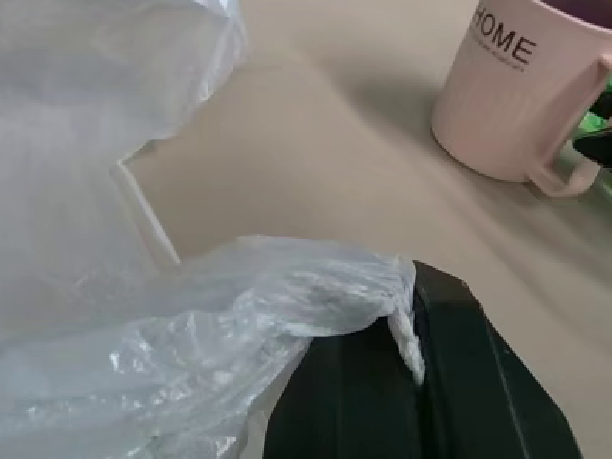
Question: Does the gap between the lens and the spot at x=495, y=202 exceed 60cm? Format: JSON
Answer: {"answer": false}

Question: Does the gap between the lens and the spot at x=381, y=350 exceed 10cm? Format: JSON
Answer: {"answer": false}

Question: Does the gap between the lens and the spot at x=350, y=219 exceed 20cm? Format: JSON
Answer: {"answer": true}

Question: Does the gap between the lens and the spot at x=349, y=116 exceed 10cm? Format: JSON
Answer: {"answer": true}

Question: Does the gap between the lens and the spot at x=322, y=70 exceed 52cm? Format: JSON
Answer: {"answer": false}

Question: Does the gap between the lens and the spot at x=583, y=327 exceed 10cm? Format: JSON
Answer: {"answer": true}

